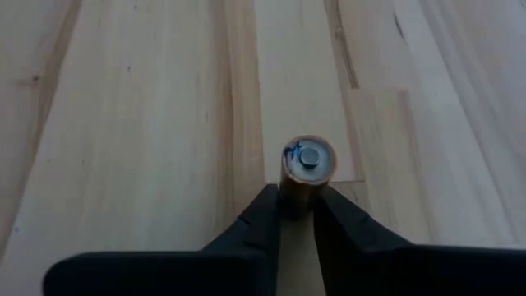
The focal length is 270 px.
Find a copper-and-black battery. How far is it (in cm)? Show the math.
Location: (307, 155)
Edge pixels: (281, 176), (330, 179)
Apparent size = sqrt((330 - 281)**2 + (179 - 176)**2) = 49 px
True size ~ 1.5 cm
Distance from the camera = focal length * true size / apparent size = 270 * 1.5 / 49 = 8.3 cm
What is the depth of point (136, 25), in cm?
14.0
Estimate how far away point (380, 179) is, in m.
0.122
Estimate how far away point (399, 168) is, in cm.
12.5
